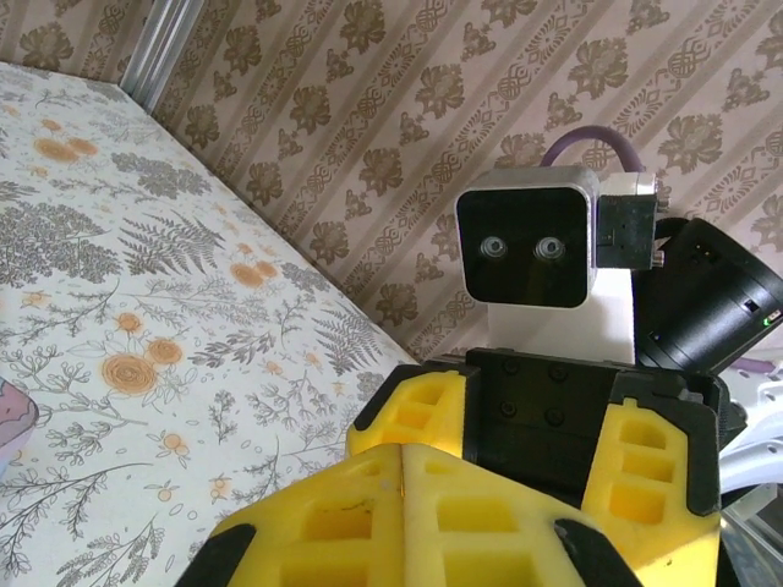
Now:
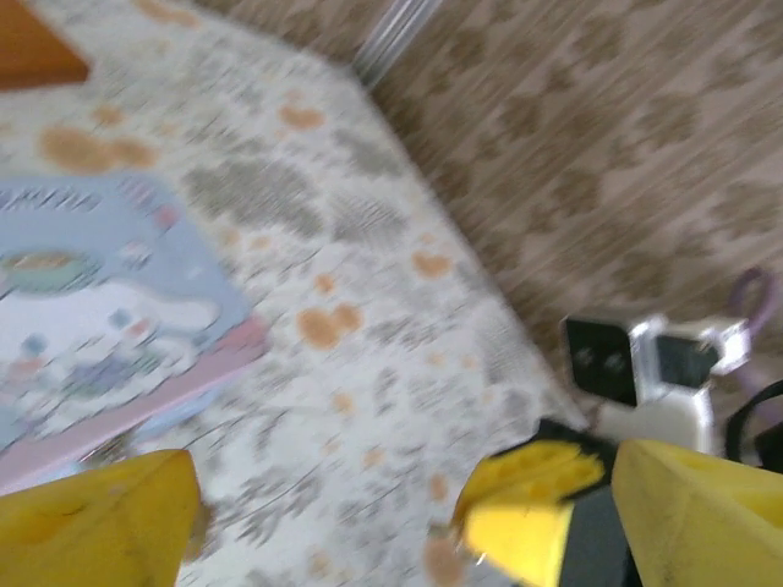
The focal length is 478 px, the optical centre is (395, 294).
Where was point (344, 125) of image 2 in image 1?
[123, 149]
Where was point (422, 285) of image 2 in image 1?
[248, 297]
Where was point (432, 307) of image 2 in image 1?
[263, 316]
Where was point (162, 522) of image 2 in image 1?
on the gripper
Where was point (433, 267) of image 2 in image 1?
[257, 275]
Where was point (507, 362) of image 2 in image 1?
[354, 347]
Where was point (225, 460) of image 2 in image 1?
[27, 554]
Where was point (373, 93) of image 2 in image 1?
[155, 112]
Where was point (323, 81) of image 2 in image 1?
[86, 106]
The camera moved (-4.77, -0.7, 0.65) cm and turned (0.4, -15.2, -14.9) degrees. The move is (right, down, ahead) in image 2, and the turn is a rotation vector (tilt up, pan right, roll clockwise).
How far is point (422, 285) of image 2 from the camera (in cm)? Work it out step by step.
Same point in image 1: (248, 297)
Lens distortion: small
Corrected for the turn = (248, 297) rotated by (-0.4, 15.2, 14.9) degrees = (381, 280)
Parallax in x = 381 − 422 = -41 px
Pixels from centre = 381 − 395 = -14 px
Depth = (focal length × move right − pixels from centre × move ahead) / parallax = (478 × (-4.77) − (-14) × 0.65) / (-41) = (-2280.06 − (-9.1)) / (-41) = -2270.96 / (-41) = 55.4 cm
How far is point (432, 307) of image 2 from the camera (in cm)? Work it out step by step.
Same point in image 1: (263, 316)
Lens distortion: small
Corrected for the turn = (263, 316) rotated by (-0.4, 15.2, 14.9) degrees = (390, 301)
Parallax in x = 390 − 432 = -42 px
Pixels from centre = 390 − 395 = -5 px
Depth = (focal length × move right − pixels from centre × move ahead) / parallax = (478 × (-4.77) − (-5) × 0.65) / (-42) = (-2280.06 − (-3.25)) / (-42) = -2276.81 / (-42) = 54.2 cm
